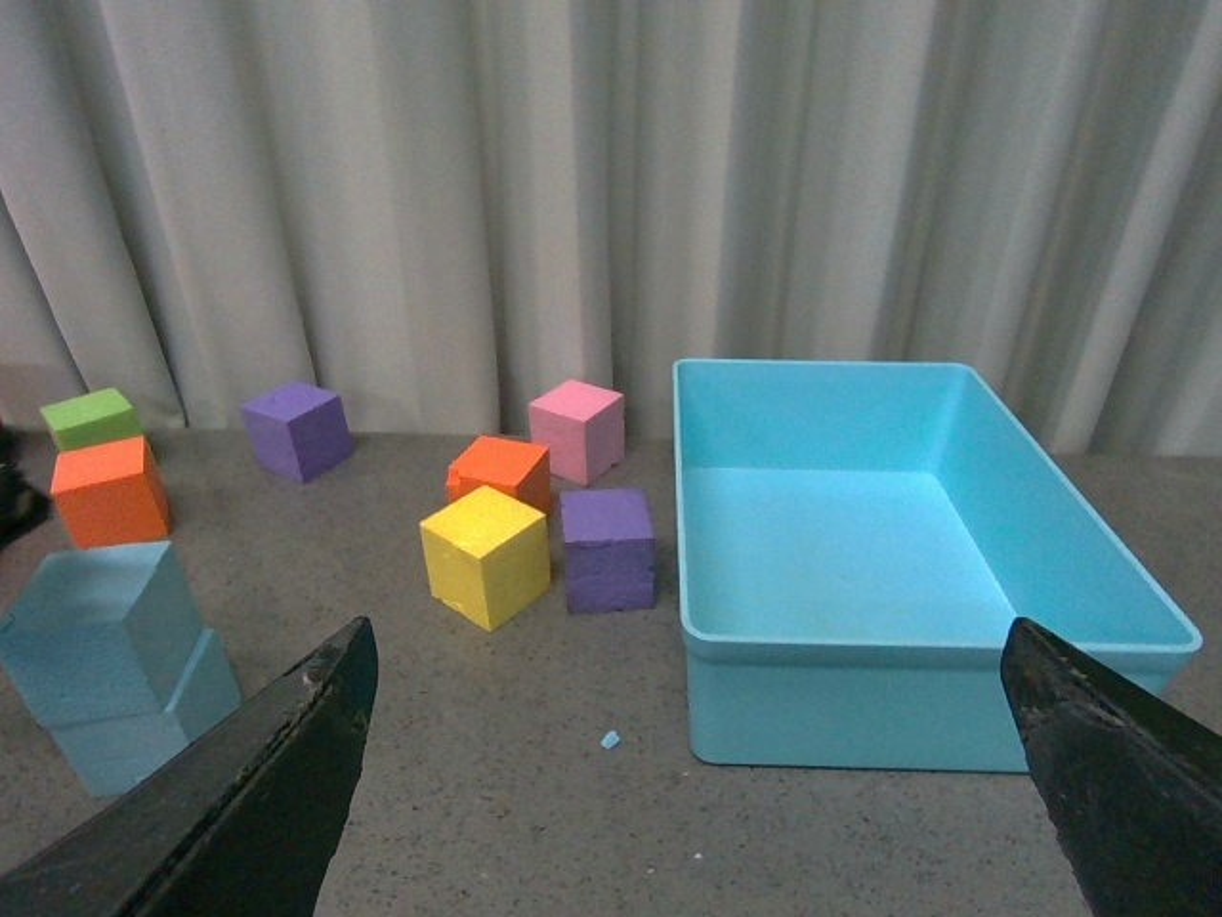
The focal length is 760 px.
1. What is the distance between the camera and the turquoise bin seen at (x=875, y=516) (m)?
0.601 m
2. Would a ruler show the turquoise bin seen at (x=875, y=516) as wider than 0.2 m? Return a boolean.
true
